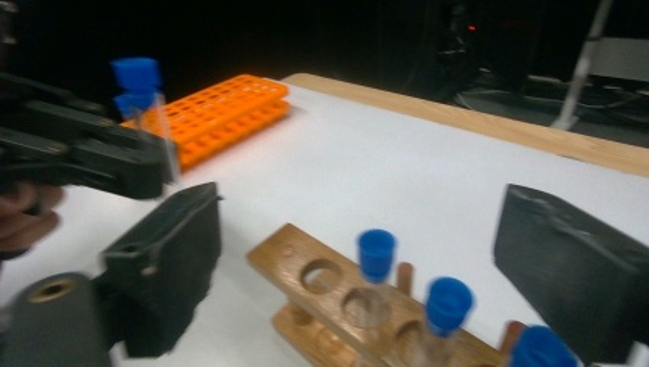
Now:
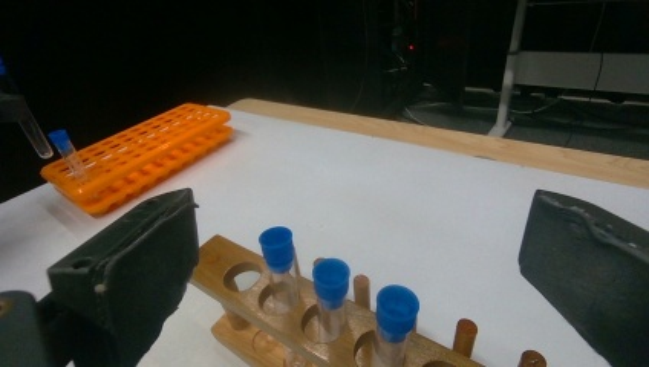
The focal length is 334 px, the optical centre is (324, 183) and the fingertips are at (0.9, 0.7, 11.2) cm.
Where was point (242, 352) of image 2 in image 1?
[304, 350]
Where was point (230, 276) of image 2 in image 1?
[304, 272]
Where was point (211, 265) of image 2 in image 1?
[285, 258]
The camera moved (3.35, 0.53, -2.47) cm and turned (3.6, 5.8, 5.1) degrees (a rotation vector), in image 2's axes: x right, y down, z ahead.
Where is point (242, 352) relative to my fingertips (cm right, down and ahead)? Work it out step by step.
Match in image 1: (304, 350)
Lens distortion: small
With the camera's turn undone = (304, 350) rotated by (-3.6, -5.8, -5.1) degrees = (285, 382)
Shift in x = 285 - 242 = 43 px
Pixels from centre = 285 - 324 = -39 px
Depth = (focal length × move right - pixels from centre × move ahead) / shift = (334 × 3.35 - (-39) × (-2.47)) / 43 = (1118.9 - 96.33) / 43 = 1022.57 / 43 = 23.8 cm
Right of the camera = (x - centre x) × depth / focal length = (242 - 324) × 23.8 / 334 = -5.8 cm
Down from the camera = (y - centre y) × depth / focal length = (352 - 183) × 23.8 / 334 = 12.0 cm
Offset = (right, down, depth) - fingertips = (-5.8, 12.0, 23.8) - (0.9, 0.7, 11.2) = (-6.7, 11.3, 12.6) cm
Between the fingers? no
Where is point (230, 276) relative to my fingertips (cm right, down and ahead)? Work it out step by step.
Match in image 1: (304, 272)
Lens distortion: small
With the camera's turn undone = (304, 272) rotated by (-3.6, -5.8, -5.1) degrees = (278, 299)
Shift in x = 278 - 230 = 48 px
Pixels from centre = 278 - 324 = -46 px
Depth = (focal length × move right - pixels from centre × move ahead) / shift = (334 × 3.35 - (-46) × (-2.47)) / 48 = (1118.9 - 113.62) / 48 = 1005.28 / 48 = 20.9 cm
Right of the camera = (x - centre x) × depth / focal length = (230 - 324) × 20.9 / 334 = -5.9 cm
Down from the camera = (y - centre y) × depth / focal length = (276 - 183) × 20.9 / 334 = 5.8 cm
Offset = (right, down, depth) - fingertips = (-5.9, 5.8, 20.9) - (0.9, 0.7, 11.2) = (-6.8, 5.1, 9.7) cm
Between the fingers? no
